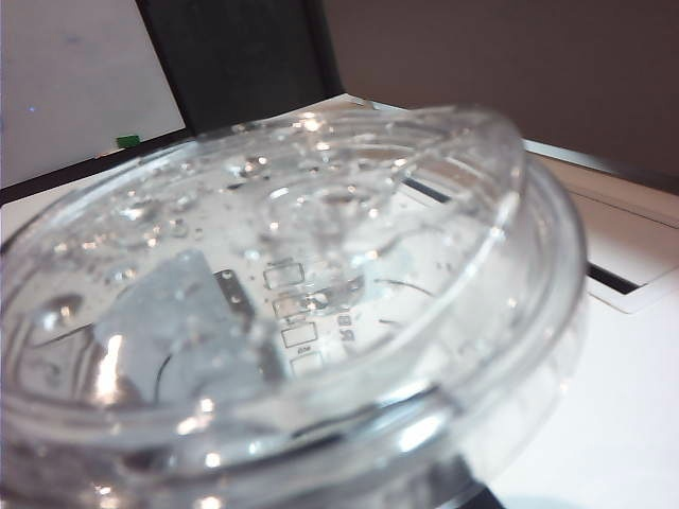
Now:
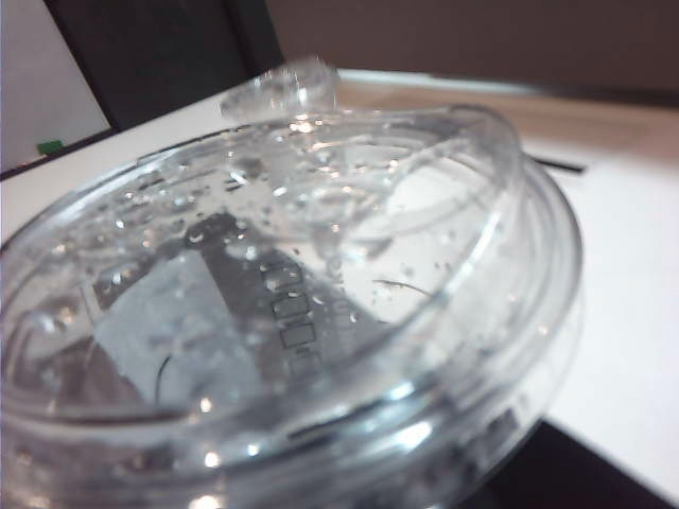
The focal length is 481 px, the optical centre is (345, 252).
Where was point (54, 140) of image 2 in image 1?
[132, 135]
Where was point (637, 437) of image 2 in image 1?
out of view
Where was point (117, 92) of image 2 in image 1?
[195, 94]
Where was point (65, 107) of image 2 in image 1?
[145, 105]
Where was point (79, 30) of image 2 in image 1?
[166, 32]
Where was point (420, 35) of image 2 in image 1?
[477, 88]
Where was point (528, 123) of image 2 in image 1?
[583, 209]
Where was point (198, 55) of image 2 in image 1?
[277, 63]
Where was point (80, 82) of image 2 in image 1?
[161, 81]
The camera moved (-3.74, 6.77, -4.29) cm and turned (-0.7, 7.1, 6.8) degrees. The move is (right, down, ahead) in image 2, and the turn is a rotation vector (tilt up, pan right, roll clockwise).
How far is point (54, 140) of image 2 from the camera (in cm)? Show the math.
Same point in image 1: (132, 135)
Lens distortion: small
Corrected for the turn = (132, 135) rotated by (0.7, -7.1, -6.8) degrees = (41, 152)
Disparity in x = 41 - 54 = -13 px
Pixels from centre = 41 - 345 = -304 px
Depth = (focal length × move right - pixels from centre × move ahead) / disparity = (481 × (-3.74) - (-304) × (-4.29)) / (-13) = (-1798.94 - 1304.16) / (-13) = -3103.1 / (-13) = 238.7 cm
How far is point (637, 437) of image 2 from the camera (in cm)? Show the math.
Same point in image 1: out of view, so can't triangulate
Depth ≈ 20.0 cm
